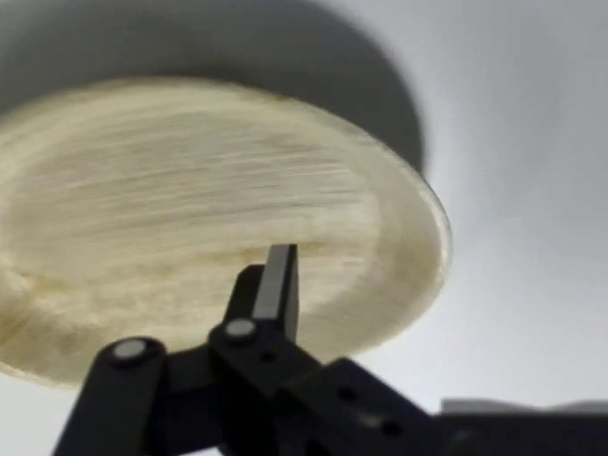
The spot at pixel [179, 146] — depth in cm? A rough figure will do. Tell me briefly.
27 centimetres, roughly.

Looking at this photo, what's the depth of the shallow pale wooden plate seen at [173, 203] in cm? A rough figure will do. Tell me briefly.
About 30 centimetres from the camera.

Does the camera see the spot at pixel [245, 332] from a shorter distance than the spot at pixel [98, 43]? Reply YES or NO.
YES

